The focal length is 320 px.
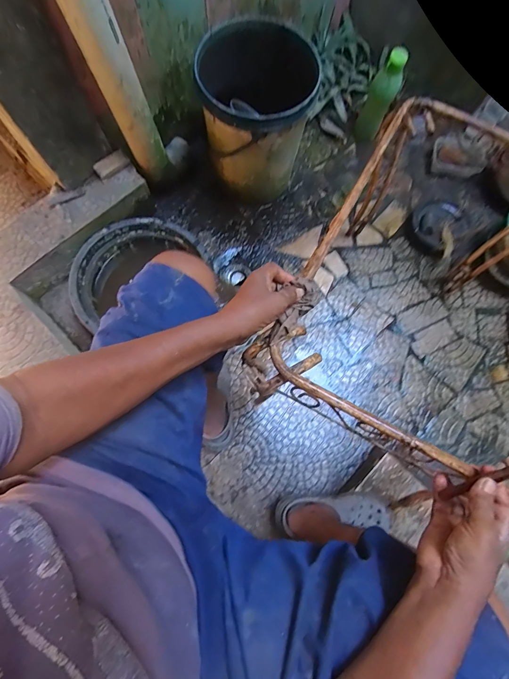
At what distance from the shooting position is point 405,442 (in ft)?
1.360

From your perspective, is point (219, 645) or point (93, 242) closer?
point (219, 645)

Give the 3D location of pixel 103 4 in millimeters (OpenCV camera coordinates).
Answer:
(-271, -600, 579)

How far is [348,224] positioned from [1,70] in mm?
912

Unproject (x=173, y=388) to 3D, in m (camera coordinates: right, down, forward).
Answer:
(-0.113, 0.068, 0.451)

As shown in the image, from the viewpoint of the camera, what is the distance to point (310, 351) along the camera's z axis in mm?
982

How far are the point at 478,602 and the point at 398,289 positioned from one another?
0.867m

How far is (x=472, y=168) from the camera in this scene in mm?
1080

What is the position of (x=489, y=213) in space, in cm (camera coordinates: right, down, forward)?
(80.0, -42.8, 109.6)

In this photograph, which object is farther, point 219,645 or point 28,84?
point 28,84

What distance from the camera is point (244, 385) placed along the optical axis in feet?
3.088

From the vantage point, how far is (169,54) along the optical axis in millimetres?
835

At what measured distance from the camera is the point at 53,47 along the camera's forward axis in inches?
25.47

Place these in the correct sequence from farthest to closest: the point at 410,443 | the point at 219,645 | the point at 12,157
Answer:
the point at 12,157 → the point at 410,443 → the point at 219,645

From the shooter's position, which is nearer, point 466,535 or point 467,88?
point 466,535

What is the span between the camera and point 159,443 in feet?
1.411

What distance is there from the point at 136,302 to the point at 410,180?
3.545ft

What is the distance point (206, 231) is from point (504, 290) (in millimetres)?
966

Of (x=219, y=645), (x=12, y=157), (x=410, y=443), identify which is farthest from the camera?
(x=12, y=157)

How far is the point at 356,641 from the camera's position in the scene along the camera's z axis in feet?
1.107

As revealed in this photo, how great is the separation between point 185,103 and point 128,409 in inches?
38.84

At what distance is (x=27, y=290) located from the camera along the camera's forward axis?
2.927 ft

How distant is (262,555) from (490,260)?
903mm
